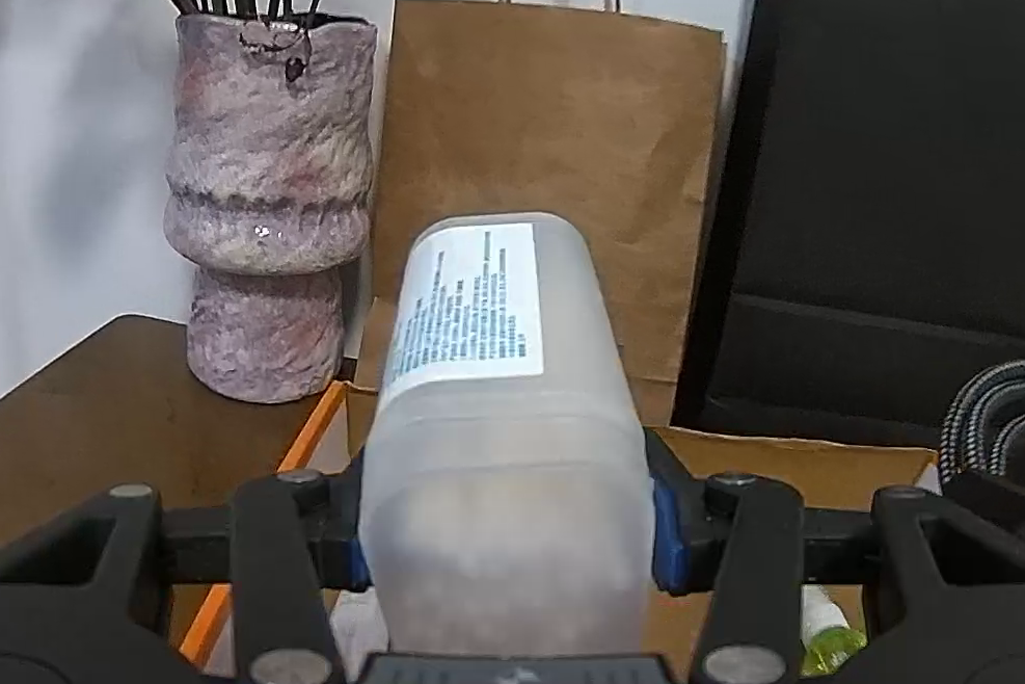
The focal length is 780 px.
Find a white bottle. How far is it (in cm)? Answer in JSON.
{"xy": [504, 522], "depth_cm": 9.6}
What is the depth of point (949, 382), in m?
0.41
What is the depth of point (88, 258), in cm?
59.4
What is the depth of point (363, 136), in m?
0.47
